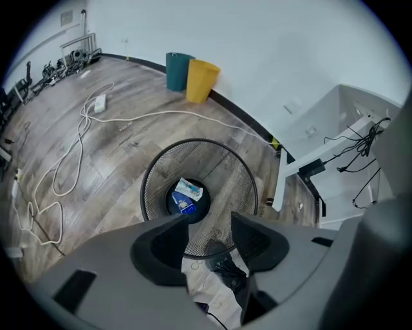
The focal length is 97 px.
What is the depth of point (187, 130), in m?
0.596
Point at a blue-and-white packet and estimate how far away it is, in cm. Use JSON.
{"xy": [188, 192], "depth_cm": 39.2}
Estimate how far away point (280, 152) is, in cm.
79.0
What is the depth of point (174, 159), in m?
0.488
